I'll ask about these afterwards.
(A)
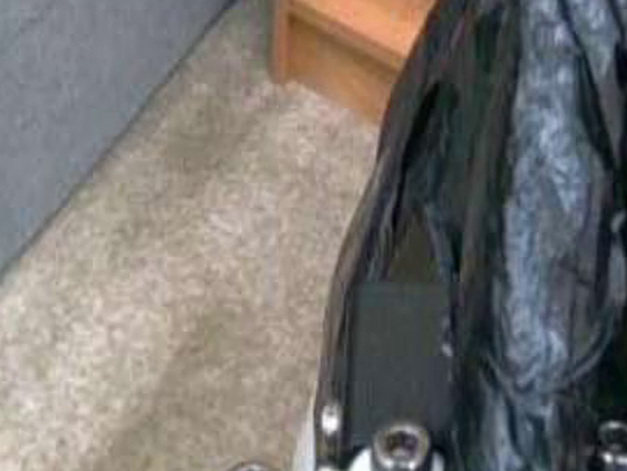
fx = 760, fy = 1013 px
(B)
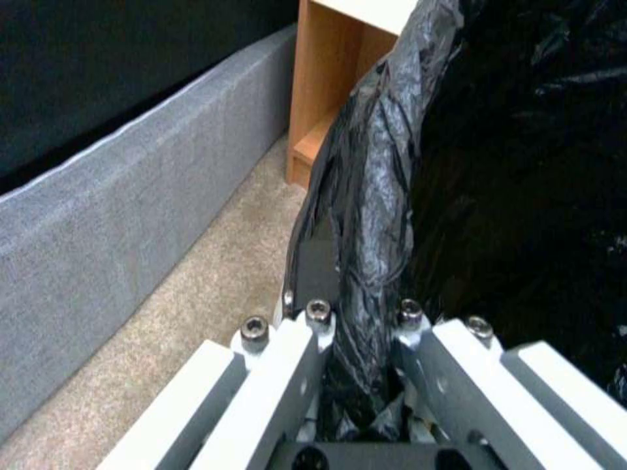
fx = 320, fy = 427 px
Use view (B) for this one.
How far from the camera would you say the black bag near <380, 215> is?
3.9 inches
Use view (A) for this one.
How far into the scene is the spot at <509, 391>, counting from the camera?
3.7 inches
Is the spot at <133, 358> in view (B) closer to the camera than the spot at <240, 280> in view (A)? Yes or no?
Yes
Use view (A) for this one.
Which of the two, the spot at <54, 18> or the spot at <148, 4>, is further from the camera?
The spot at <148, 4>
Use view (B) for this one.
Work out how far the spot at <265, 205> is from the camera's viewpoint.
24.9 inches
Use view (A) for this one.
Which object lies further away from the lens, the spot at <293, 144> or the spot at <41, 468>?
The spot at <293, 144>
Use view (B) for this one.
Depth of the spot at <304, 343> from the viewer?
3.3 inches
